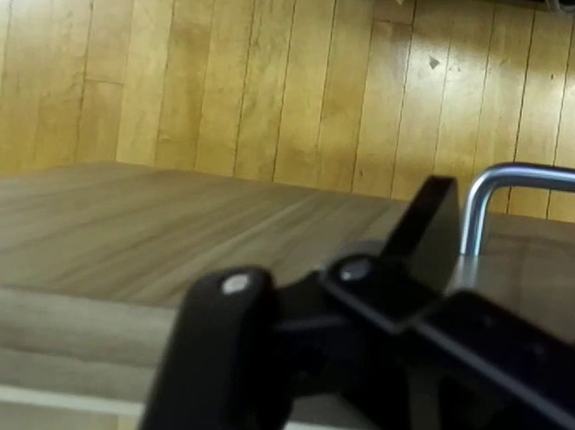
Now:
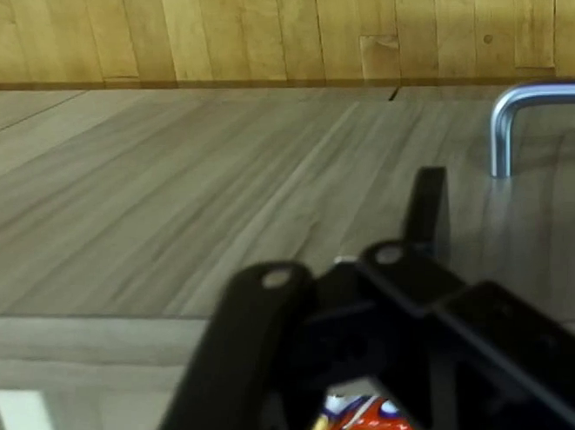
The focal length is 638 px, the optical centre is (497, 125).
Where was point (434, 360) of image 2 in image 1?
on the gripper
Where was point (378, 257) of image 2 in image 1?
on the gripper
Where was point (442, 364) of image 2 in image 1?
on the gripper
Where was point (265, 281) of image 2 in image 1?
on the gripper
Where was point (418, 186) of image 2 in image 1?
on the gripper
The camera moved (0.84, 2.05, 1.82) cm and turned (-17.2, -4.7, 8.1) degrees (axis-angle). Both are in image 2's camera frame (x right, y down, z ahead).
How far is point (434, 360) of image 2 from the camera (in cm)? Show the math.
Same point in image 1: it moves with the camera, so can't triangulate
Depth: about 9.7 cm
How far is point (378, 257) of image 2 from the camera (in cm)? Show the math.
Same point in image 1: it moves with the camera, so can't triangulate
Depth: about 11.5 cm
